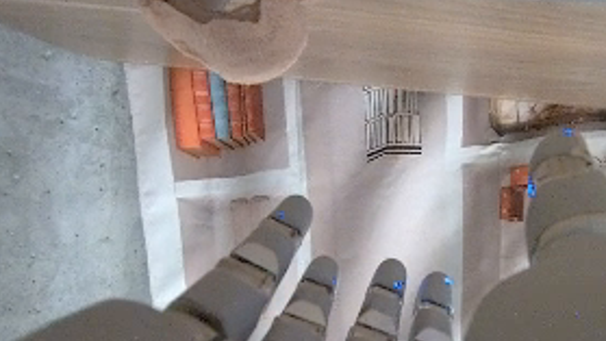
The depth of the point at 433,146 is 52 cm.
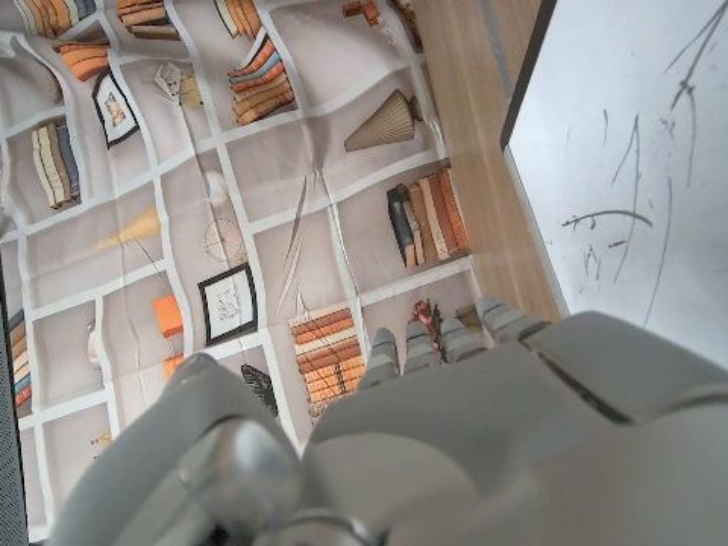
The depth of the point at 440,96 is 51 cm.
